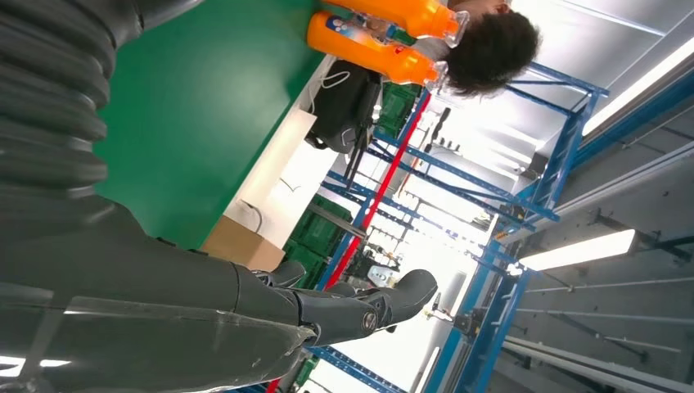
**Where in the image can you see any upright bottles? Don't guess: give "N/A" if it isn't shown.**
(368, 49)

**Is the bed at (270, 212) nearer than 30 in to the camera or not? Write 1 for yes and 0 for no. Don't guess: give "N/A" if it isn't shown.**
N/A

